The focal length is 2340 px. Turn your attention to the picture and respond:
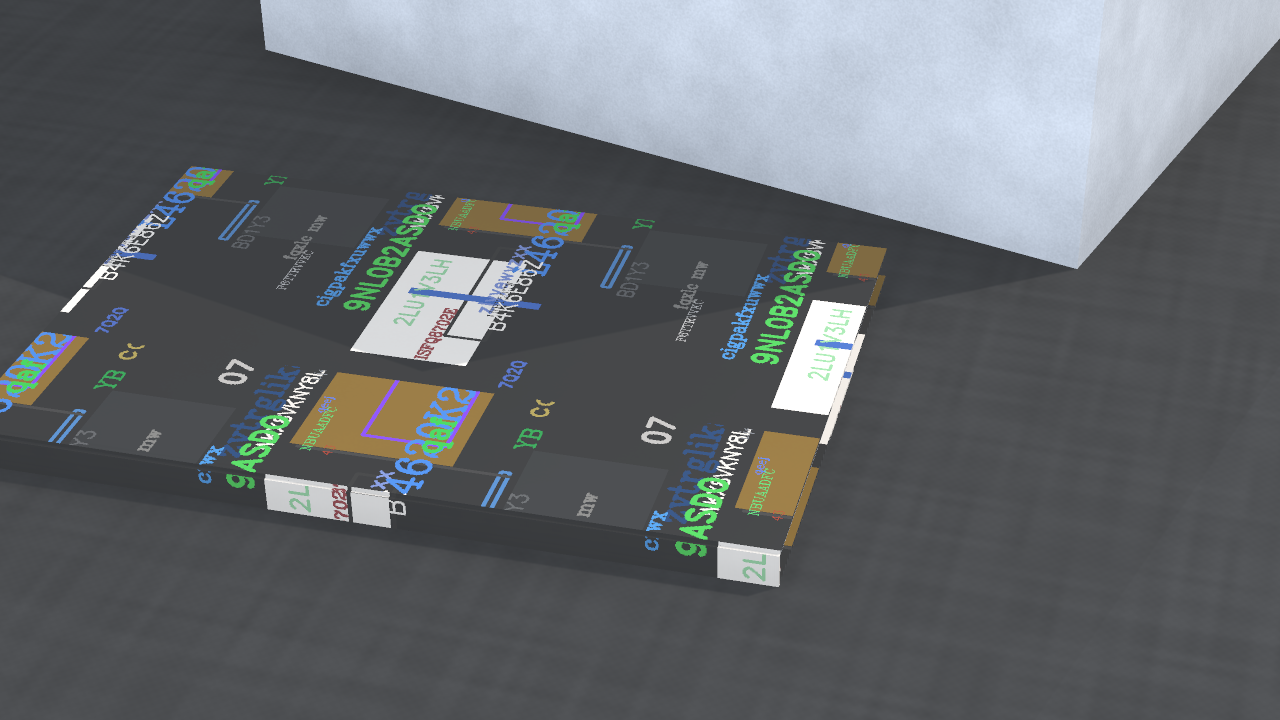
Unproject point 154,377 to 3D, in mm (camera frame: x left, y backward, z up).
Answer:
(128, -617, -5)

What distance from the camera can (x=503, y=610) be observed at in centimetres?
54.9

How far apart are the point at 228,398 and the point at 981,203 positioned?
0.23 metres

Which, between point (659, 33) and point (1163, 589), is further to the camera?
point (659, 33)

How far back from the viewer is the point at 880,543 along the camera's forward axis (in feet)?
1.87

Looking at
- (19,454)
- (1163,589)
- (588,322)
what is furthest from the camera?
(588,322)

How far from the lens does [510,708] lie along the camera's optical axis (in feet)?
1.71

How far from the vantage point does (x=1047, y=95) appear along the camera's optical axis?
0.66 meters

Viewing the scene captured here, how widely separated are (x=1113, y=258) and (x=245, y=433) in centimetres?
25.9

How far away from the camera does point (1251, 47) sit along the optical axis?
77.9 cm

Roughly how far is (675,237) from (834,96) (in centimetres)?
6.6

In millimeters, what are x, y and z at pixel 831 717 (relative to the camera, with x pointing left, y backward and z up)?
(-42, -516, -79)

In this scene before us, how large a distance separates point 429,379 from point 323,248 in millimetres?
78

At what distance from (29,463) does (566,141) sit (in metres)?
0.22

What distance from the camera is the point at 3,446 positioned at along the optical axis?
59.6 cm

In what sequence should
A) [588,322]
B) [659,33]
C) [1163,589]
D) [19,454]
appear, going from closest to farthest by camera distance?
[1163,589], [19,454], [588,322], [659,33]

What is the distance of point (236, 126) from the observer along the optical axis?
76.2cm

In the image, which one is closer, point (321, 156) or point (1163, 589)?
point (1163, 589)

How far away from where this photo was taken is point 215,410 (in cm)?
60.4

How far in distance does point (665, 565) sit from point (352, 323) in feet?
0.42

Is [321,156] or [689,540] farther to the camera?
[321,156]

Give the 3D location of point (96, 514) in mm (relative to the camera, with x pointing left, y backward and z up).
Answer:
(135, -583, -38)

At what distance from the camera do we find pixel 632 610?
54.8 centimetres
